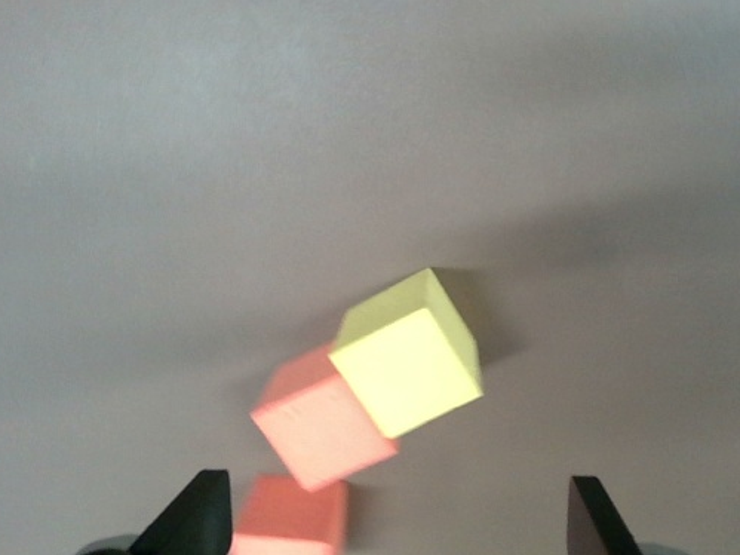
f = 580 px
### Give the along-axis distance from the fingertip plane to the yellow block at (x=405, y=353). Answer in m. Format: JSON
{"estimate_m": 0.140}

